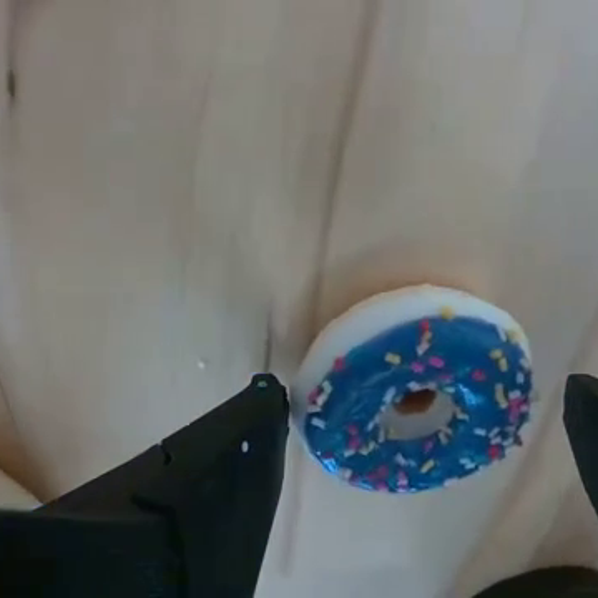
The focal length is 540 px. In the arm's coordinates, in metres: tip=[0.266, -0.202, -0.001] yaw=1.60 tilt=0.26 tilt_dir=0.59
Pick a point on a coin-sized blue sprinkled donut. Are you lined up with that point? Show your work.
Coin-sized blue sprinkled donut: at (467, 414)
Spot straight below the gripper: (428, 393)
Error right in the image: about 0.006 m
Error up in the image: about 0.001 m
Image right, in the arm's axes = (cos(yaw), sin(yaw)) = (cos(1.60), sin(1.60)) = (-0.029, 1.000)
Image up, in the arm's axes = (-sin(yaw), cos(yaw)) = (-1.000, -0.029)
Move = error right * image right + error up * image up = 0.006 * (-0.029, 1.000) + 0.001 * (-1.000, -0.029) = (-0.001, 0.006) m
Goal = tip + move = (0.266, -0.202) + (-0.001, 0.006) = (0.265, -0.196) m
Distance to move = sqrt((-0.001)^2 + 0.006^2) = 0.006 m
Lined up (within 0.02 m)? 0.006 < 0.02, so yes
